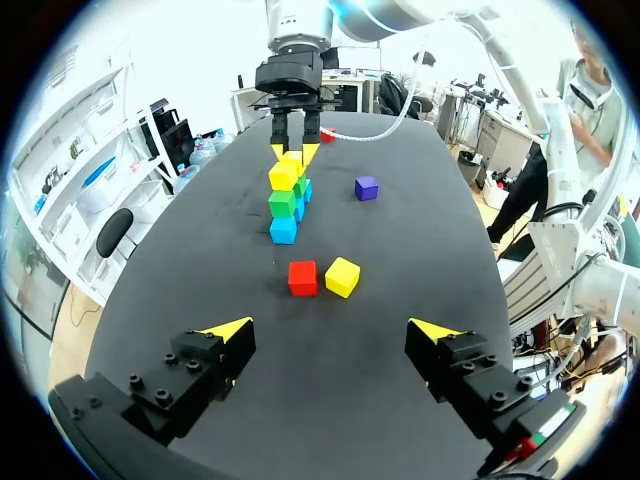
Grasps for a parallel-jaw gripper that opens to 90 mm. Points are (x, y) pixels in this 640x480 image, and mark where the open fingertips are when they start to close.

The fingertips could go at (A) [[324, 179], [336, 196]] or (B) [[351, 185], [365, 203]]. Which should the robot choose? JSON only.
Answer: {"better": "B", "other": "misses"}

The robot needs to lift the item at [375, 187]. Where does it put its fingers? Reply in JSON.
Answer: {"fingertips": [[344, 194], [382, 186]]}

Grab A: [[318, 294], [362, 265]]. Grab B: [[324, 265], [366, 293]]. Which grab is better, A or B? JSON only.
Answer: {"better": "B", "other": "blocked"}

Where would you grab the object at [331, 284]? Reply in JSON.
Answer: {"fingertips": [[324, 272], [362, 291]]}

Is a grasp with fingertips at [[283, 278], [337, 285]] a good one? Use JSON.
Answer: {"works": false, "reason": "blocked"}

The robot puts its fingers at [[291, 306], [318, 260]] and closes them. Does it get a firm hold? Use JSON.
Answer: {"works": true}

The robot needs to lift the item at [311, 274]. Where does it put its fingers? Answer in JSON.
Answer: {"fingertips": [[293, 309], [316, 257]]}

